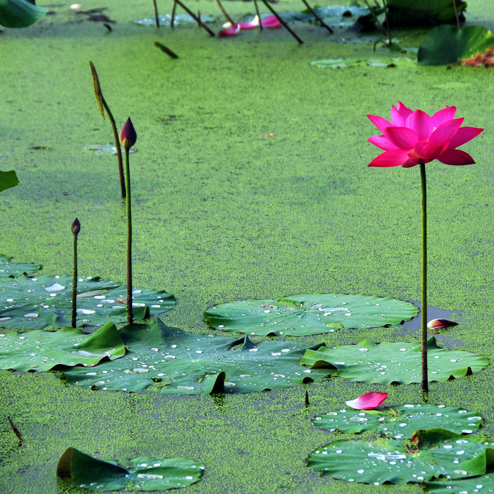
Q1. Which is largest, the pink lotus flower at pixel (421, 138) or the tall green stem at pixel (423, 286)?
(A) the pink lotus flower (B) the tall green stem
A1. B

Q2. Determine the physical width of the green flower stalk at pixel (127, 145).
A2. 0.01 m

Q3. How long is the green flower stalk at pixel (127, 145), measured along its longest visible side?
(A) 0.65 m (B) 0.41 m (C) 0.26 m (D) 1.02 m
A3. B

